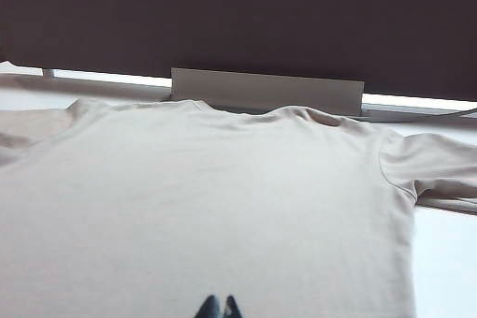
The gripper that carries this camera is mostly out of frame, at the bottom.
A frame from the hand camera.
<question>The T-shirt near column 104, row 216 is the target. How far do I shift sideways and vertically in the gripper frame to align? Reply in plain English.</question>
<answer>To line the gripper up with the T-shirt near column 104, row 216 in its own frame, it should move 159 mm to the left and 222 mm down.</answer>
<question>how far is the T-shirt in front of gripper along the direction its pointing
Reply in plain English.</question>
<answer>Projected onto the approach axis, the distance from the fingertips to the T-shirt comes to 277 mm.</answer>
